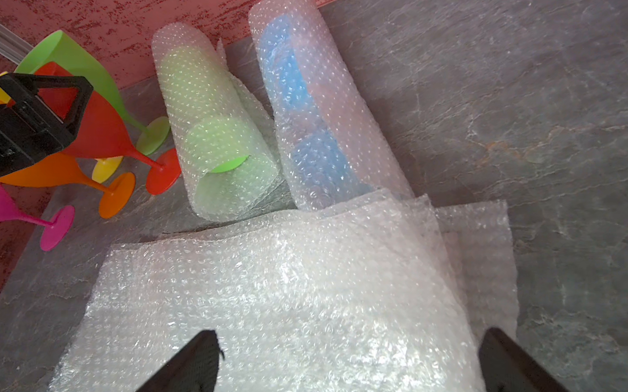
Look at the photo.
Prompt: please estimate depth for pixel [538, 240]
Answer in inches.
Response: 7.9 in

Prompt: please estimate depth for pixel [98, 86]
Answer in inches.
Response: 16.9 in

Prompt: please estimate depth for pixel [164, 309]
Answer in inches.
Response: 12.2 in

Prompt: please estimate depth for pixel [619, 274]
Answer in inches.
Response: 6.7 in

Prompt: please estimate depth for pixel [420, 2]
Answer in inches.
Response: 14.0 in

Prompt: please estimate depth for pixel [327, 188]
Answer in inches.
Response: 8.3 in

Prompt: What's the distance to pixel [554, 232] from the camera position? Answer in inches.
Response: 7.7 in

